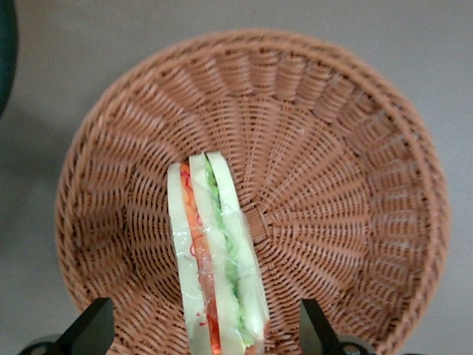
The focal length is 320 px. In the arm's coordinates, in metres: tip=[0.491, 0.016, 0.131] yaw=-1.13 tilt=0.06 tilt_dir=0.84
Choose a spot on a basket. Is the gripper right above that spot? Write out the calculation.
Basket: pixel (337, 206)
Spot straight below the gripper: (214, 275)
Error right in the image ≈ 0.100 m
Error up in the image ≈ 0.034 m
Image right, in the arm's axes = (cos(yaw), sin(yaw)) = (cos(-1.13), sin(-1.13)) = (0.427, -0.904)
Image up, in the arm's axes = (-sin(yaw), cos(yaw)) = (0.904, 0.427)
Move = error right × image right + error up × image up = 0.100 × (0.427, -0.904) + 0.034 × (0.904, 0.427) = (0.073, -0.076) m
New position = tip + move = (0.491, 0.016) + (0.073, -0.076) = (0.564, -0.060) m
Distance to move = √(0.073² + (-0.076)²) = 0.105 m
Lined up (within 0.02 m)? 0.105 ≥ 0.02, so no
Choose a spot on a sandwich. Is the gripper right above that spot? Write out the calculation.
Sandwich: pixel (215, 263)
Spot straight below the gripper: (214, 275)
Error right in the image ≈ 0.000 m
Error up in the image ≈ 0.007 m
Image right, in the arm's axes = (cos(yaw), sin(yaw)) = (cos(-1.13), sin(-1.13)) = (0.427, -0.904)
Image up, in the arm's axes = (-sin(yaw), cos(yaw)) = (0.904, 0.427)
Move = error right × image right + error up × image up = 0.000 × (0.427, -0.904) + 0.007 × (0.904, 0.427) = (0.006, 0.003) m
New position = tip + move = (0.491, 0.016) + (0.006, 0.003) = (0.497, 0.019) m
Distance to move = √(0.006² + 0.003²) = 0.007 m
Lined up (within 0.02 m)? 0.007 < 0.02, so yes
